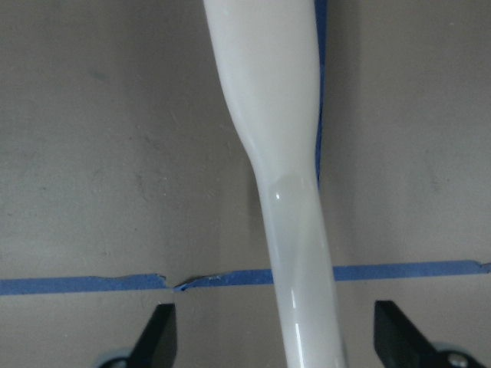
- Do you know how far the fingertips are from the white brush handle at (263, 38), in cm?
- 11.6cm
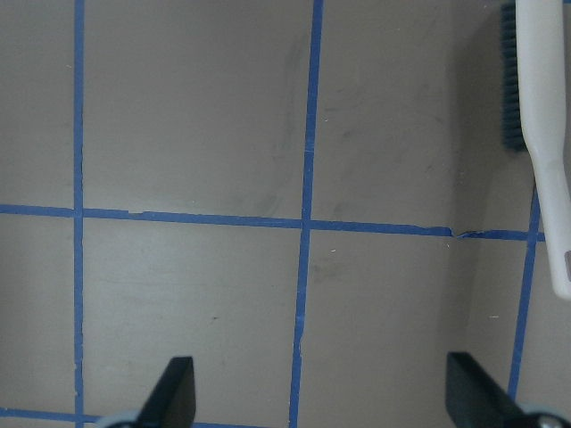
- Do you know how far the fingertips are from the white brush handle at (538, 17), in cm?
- 36.2cm
